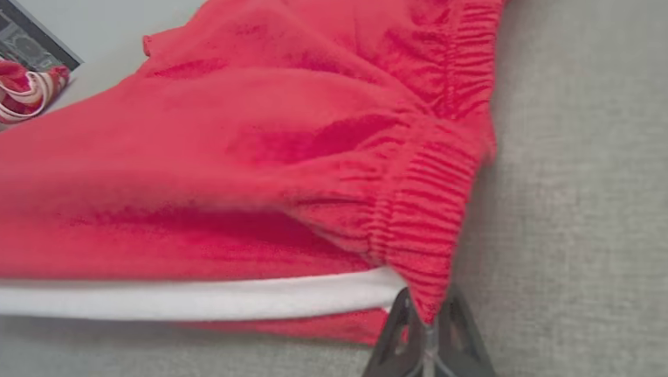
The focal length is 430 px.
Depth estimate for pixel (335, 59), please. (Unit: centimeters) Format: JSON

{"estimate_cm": 17.6}

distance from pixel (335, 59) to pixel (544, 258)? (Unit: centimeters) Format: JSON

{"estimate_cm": 10.8}

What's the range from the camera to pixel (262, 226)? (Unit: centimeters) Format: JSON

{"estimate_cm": 14.8}

